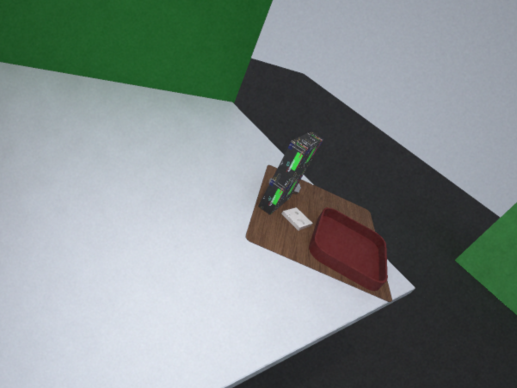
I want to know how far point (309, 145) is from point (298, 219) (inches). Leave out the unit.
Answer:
8.7
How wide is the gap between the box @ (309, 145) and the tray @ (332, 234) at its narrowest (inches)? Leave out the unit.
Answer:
4.2
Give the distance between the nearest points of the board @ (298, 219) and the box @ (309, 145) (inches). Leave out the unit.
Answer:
0.8
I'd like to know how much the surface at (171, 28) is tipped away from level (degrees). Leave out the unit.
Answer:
90
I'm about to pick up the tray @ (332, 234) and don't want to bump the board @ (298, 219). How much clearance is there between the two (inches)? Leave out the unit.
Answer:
0.5
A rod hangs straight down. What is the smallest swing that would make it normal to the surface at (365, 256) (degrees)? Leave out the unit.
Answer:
0
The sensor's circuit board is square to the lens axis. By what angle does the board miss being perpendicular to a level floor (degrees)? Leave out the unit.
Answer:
30
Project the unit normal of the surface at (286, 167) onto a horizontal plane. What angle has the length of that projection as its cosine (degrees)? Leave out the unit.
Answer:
0
